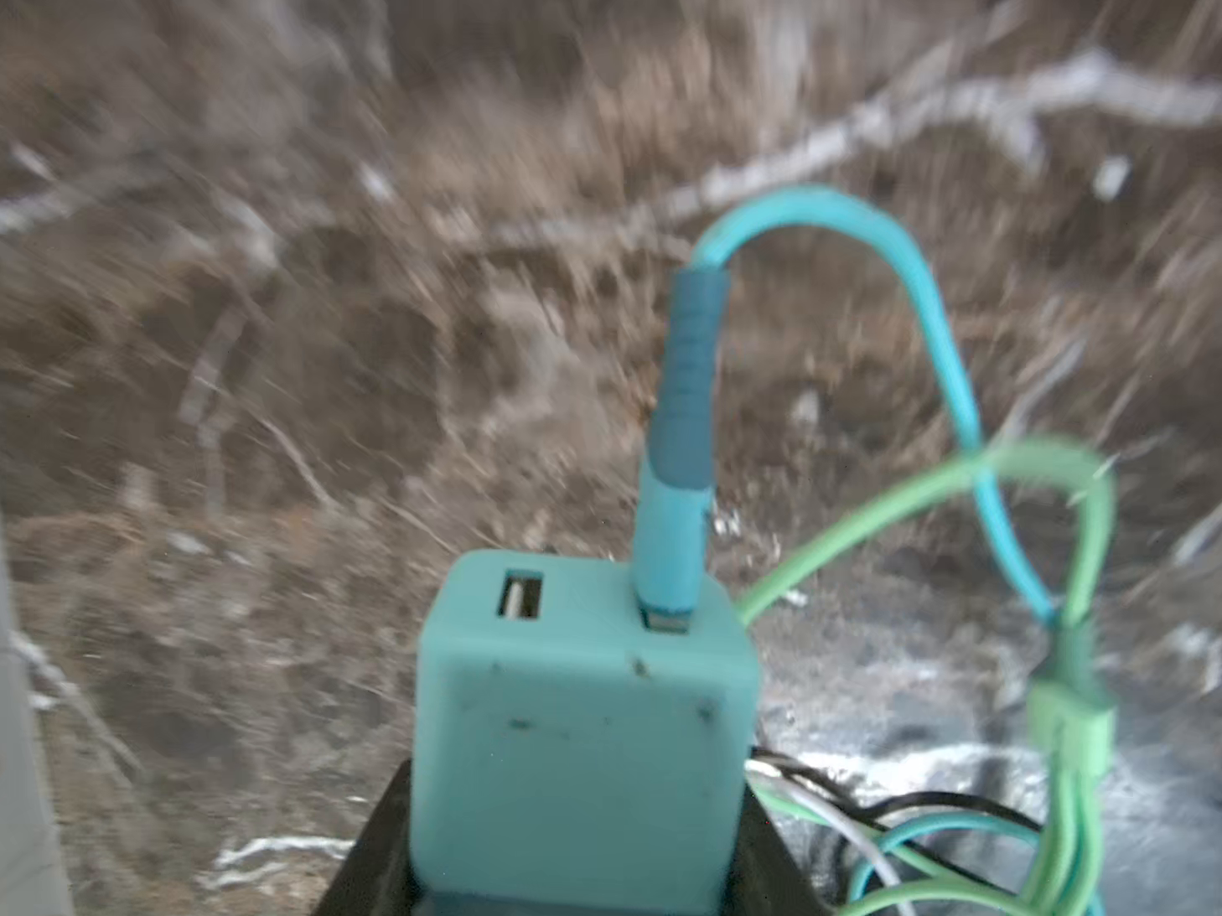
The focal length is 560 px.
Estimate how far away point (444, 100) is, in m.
0.160
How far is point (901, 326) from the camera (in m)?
0.146
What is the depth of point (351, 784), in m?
0.201
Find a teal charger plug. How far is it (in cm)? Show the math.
Pixel: (583, 717)
Opposite edges: (414, 748), (743, 780)
Size in the image = √((743 - 414)² + (780 - 748)²) = 331 px
Real size ≈ 3.9 cm
Distance from the camera = focal length · real size / size in the image = 560 · 3.9 / 331 = 6.6 cm
